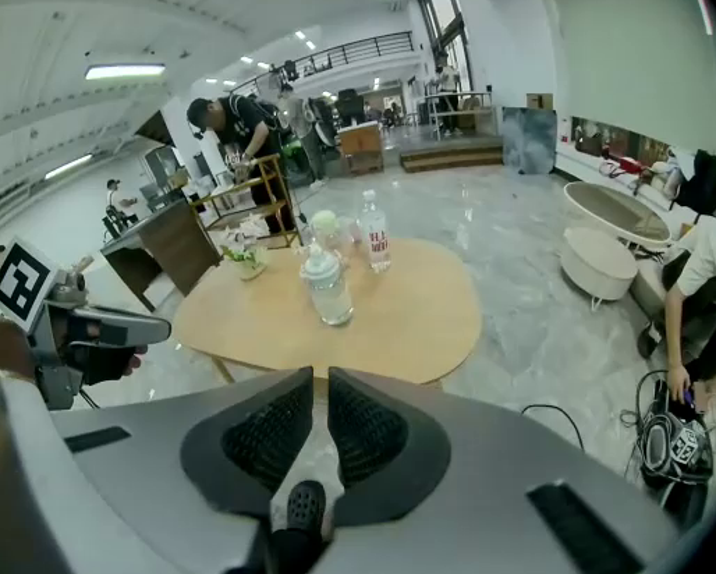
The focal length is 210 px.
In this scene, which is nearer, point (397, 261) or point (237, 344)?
point (237, 344)

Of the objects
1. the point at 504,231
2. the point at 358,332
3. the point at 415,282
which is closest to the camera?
the point at 358,332

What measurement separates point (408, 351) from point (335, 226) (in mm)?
355

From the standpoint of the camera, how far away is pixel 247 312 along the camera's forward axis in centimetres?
56.6

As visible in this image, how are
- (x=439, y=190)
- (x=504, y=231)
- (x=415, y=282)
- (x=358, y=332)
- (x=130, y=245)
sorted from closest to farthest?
(x=358, y=332)
(x=415, y=282)
(x=130, y=245)
(x=504, y=231)
(x=439, y=190)

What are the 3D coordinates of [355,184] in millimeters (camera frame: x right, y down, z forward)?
(0, -1406, 2710)

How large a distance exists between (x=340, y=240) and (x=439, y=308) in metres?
0.312

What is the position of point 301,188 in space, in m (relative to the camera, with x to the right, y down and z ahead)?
(-0.895, -1.610, 3.127)

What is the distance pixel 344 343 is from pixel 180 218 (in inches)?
57.14

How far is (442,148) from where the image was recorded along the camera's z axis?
2.571 m

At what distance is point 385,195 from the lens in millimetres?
2191

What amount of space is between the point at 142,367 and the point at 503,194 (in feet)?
10.809

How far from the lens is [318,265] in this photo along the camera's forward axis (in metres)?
0.378

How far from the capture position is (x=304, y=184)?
10.602 ft

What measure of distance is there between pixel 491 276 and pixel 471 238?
38.3 cm

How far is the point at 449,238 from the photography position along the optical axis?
4.636ft

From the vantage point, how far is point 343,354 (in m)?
0.428

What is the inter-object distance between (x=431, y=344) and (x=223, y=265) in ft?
2.859

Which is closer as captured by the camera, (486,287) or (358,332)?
(358,332)

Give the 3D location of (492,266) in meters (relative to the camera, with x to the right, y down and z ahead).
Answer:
(0.777, -0.103, 1.140)

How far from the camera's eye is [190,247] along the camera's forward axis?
46.50 inches

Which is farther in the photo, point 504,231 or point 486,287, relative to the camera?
point 504,231

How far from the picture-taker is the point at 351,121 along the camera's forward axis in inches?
117.40
